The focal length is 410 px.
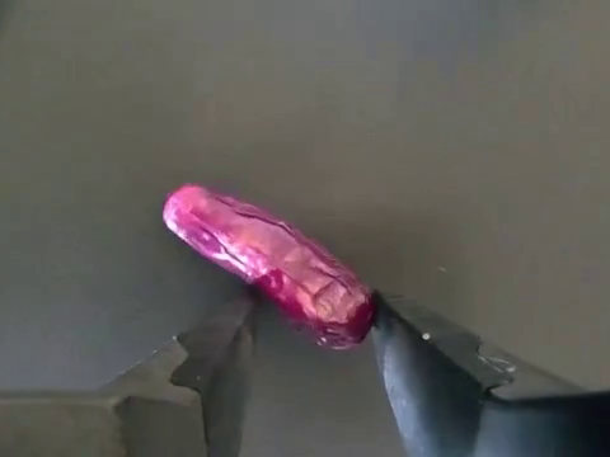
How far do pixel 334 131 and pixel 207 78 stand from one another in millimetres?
36

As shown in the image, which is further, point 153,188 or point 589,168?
point 589,168

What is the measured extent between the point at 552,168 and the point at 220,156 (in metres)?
0.101

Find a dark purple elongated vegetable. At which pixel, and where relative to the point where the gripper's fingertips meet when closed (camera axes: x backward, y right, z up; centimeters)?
(263, 254), offset (1.5, -1.2, 1.4)

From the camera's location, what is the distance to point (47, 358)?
96mm

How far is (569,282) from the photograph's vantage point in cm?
13.5

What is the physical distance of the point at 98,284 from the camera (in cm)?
9.8

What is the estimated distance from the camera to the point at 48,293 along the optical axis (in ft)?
0.311

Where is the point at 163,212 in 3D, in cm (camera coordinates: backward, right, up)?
(-10.0, -3.5, 0.4)

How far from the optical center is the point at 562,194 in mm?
132

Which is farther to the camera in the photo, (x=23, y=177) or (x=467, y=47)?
(x=467, y=47)

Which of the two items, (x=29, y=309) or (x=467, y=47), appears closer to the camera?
(x=29, y=309)

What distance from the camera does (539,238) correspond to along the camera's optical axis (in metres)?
0.131

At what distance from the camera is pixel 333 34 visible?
0.110 m

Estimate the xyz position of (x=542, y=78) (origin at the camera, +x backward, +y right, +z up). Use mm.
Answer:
(-128, 71, 45)

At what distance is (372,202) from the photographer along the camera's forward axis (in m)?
0.116

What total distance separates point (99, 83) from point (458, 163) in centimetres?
9.8

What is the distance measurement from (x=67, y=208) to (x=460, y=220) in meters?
0.106
